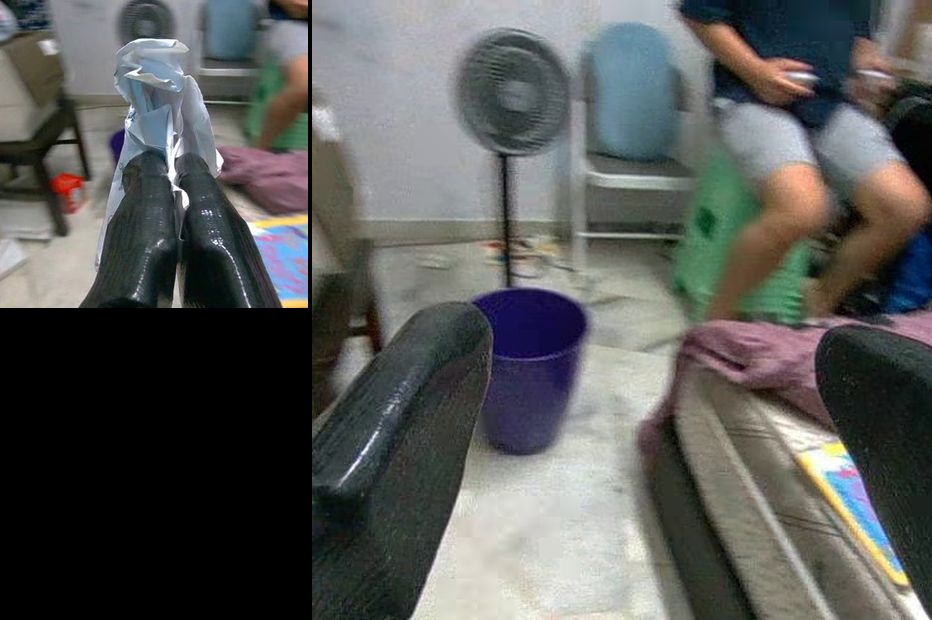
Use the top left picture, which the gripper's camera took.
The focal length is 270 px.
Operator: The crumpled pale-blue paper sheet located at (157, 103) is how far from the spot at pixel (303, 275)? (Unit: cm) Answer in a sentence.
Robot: The vector from the spot at pixel (303, 275) to the crumpled pale-blue paper sheet located at (157, 103) has a length of 48.7cm.
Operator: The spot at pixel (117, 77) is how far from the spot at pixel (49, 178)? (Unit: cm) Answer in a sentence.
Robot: The vector from the spot at pixel (49, 178) to the spot at pixel (117, 77) has a length of 85.7cm.
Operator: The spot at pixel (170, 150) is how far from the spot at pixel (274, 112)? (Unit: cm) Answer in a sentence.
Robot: The vector from the spot at pixel (274, 112) to the spot at pixel (170, 150) has a length of 106.2cm.
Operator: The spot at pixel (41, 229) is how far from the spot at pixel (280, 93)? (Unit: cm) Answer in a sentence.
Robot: The vector from the spot at pixel (280, 93) to the spot at pixel (41, 229) has a length of 101.3cm.
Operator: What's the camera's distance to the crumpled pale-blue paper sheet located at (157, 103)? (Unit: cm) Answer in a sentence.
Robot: The camera sees the crumpled pale-blue paper sheet located at (157, 103) at a depth of 9.5cm.
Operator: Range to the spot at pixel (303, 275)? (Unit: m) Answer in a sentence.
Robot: Seen from the camera, the spot at pixel (303, 275) lies at a depth of 0.453m.
